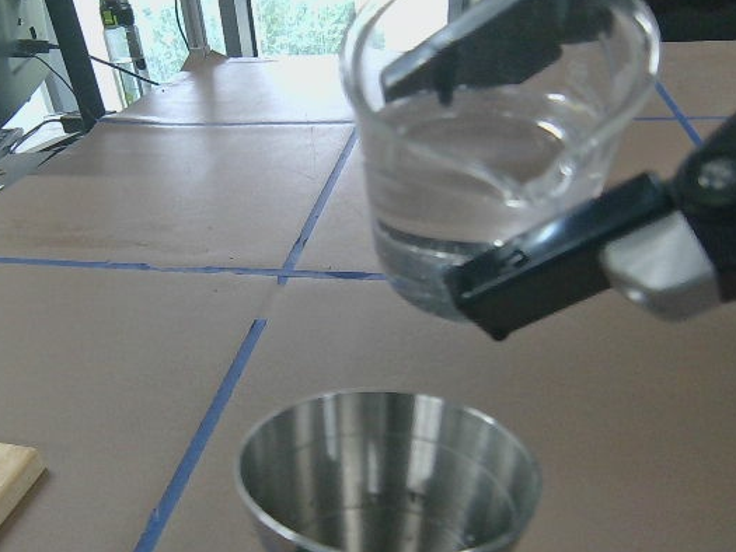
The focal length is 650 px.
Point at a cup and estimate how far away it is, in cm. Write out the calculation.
Position in the image: (496, 88)
Edges: (360, 145), (616, 145)
Size in pixels = 616 - 360 = 256 px
Real size ~ 4.6 cm
Depth = focal length * real size / size in pixels = 650 * 4.6 / 256 = 11.7 cm
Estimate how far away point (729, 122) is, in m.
0.109
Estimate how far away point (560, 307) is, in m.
0.130
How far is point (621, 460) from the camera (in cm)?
36.4
